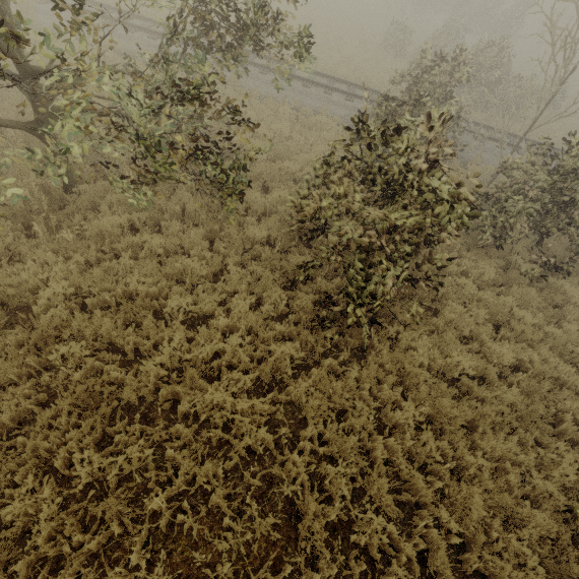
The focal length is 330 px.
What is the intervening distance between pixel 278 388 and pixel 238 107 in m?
4.70

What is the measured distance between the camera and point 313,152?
11230 millimetres

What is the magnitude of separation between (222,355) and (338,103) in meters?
12.9

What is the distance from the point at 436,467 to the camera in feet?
16.9

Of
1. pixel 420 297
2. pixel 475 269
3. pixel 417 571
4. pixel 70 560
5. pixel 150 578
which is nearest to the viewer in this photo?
pixel 150 578

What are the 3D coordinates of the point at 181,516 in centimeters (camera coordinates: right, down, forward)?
(-137, 289, 414)

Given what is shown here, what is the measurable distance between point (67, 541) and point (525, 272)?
10835 millimetres

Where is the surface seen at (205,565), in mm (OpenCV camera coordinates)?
(-1040, 3433, 4040)

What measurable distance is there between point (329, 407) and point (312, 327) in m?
1.65

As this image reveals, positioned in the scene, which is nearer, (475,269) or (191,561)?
(191,561)

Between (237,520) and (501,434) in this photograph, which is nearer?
(237,520)

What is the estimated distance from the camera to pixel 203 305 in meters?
6.03

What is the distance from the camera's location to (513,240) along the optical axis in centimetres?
891

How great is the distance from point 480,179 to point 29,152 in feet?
44.8

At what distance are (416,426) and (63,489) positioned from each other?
17.9 ft

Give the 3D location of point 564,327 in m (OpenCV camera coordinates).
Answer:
(6.71, 0.93, 7.80)

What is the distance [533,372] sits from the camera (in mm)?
6849

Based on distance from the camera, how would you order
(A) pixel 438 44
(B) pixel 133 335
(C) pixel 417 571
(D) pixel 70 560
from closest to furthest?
(D) pixel 70 560
(C) pixel 417 571
(B) pixel 133 335
(A) pixel 438 44

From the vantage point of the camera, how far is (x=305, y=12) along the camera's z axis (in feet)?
90.2

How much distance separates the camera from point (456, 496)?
482 centimetres

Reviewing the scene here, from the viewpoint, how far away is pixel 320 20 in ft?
87.6
